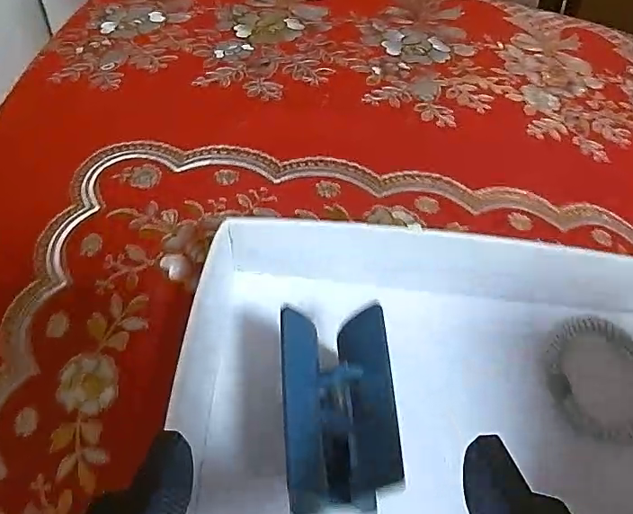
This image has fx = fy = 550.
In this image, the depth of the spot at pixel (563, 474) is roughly nineteen centimetres.
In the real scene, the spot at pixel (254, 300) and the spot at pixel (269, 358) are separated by three centimetres, point to point.
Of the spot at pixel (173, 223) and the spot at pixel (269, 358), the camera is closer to the spot at pixel (269, 358).
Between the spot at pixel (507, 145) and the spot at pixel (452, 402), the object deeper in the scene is the spot at pixel (507, 145).
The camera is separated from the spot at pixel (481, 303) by twenty-four centimetres.
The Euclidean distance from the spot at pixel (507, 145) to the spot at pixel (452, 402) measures seventeen centimetres.
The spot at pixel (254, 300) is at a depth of twenty-three centimetres.
